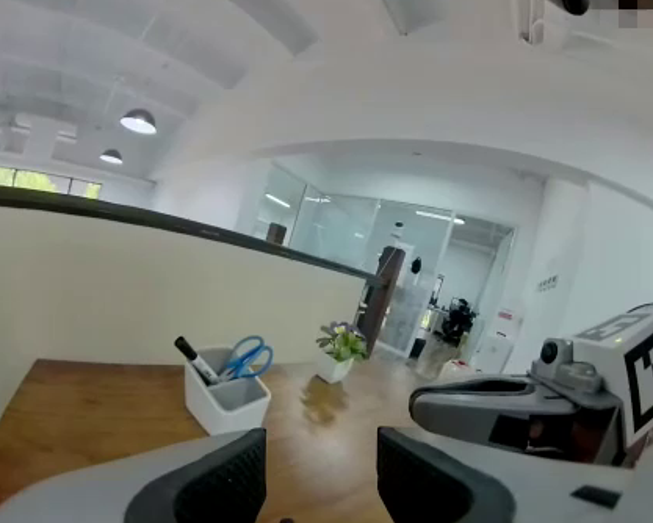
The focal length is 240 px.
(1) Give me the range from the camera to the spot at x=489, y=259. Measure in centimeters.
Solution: about 374.8 cm
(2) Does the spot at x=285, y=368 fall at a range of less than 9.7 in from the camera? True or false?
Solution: false
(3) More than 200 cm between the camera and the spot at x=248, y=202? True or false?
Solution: true
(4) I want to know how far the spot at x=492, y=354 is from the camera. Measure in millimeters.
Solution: about 1980 mm
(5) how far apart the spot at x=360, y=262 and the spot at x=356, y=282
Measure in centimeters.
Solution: about 290.2 cm
